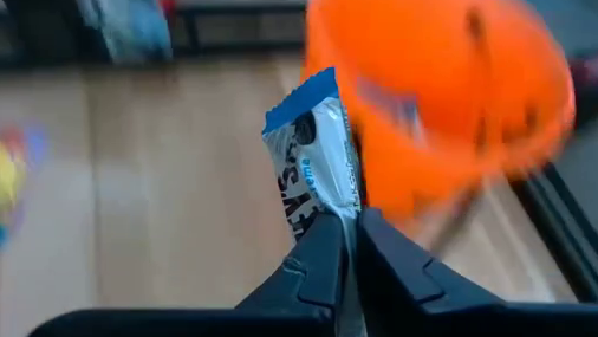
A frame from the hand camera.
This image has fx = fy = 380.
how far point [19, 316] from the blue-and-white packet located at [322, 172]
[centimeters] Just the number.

23.2

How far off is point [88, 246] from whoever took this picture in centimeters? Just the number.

26.2

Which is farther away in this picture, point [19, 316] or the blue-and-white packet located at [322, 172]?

point [19, 316]

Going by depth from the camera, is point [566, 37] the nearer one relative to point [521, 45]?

No

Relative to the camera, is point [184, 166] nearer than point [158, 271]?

No

